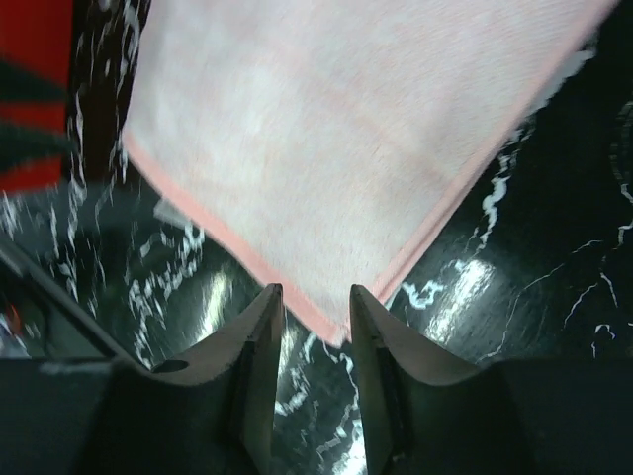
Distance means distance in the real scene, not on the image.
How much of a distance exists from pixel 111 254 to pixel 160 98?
0.174 meters

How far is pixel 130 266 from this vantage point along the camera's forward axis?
1.198 ft

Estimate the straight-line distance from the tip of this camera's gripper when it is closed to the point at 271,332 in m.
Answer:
0.041

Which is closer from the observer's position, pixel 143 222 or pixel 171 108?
pixel 171 108

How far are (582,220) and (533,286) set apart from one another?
3.9 centimetres

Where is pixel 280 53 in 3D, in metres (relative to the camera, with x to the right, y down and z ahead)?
(-0.024, -0.111, 0.227)

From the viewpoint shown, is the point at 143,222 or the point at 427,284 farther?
the point at 143,222

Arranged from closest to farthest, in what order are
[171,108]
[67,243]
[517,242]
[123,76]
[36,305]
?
1. [517,242]
2. [171,108]
3. [123,76]
4. [67,243]
5. [36,305]

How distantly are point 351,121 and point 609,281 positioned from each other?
0.495ft

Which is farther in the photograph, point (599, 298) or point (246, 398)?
point (599, 298)

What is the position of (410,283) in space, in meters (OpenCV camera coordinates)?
(0.053, 0.024, 0.227)

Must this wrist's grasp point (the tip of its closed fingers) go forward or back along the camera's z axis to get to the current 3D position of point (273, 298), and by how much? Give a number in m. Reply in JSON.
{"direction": "back", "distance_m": 0.023}

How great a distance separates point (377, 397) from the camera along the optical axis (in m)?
0.084

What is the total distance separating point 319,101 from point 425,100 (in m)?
0.061

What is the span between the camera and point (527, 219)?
0.188 meters

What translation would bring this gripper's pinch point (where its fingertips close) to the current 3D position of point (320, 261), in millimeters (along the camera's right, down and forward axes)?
(2, -7, 97)

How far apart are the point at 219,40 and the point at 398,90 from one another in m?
0.125

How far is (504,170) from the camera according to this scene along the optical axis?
18.8 cm

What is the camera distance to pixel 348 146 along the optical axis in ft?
0.725

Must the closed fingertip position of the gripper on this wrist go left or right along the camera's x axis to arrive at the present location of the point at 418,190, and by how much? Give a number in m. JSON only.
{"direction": "right", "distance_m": 0.055}

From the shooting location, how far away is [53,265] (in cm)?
44.0

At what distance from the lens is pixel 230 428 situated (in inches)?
2.54

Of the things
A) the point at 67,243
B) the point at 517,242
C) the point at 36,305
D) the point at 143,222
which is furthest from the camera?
the point at 36,305

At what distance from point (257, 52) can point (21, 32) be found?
20.1 cm

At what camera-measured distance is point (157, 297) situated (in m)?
0.355

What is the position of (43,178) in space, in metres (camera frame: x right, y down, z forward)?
(-0.268, -0.061, 0.369)

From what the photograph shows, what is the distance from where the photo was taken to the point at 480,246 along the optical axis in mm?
203
